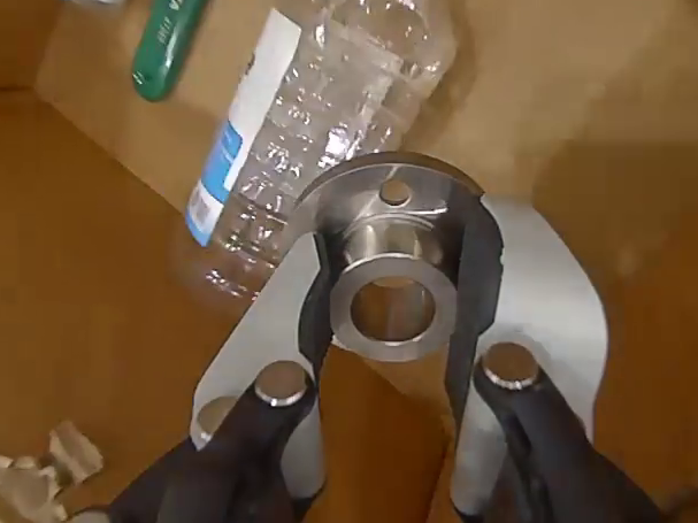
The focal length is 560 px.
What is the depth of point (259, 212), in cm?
20.6
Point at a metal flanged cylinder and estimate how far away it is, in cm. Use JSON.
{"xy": [389, 218], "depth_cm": 12.2}
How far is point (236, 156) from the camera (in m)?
0.196
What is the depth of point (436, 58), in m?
0.198
